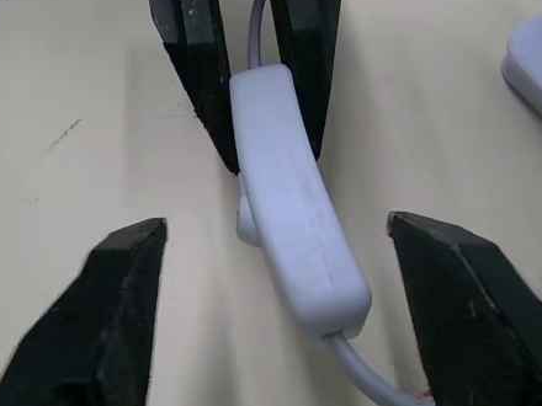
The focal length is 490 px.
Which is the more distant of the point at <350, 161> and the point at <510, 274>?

the point at <350, 161>

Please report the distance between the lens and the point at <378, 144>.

approx. 18.8 centimeters

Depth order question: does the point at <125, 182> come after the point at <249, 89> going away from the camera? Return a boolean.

true

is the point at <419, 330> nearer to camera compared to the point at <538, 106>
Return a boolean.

true

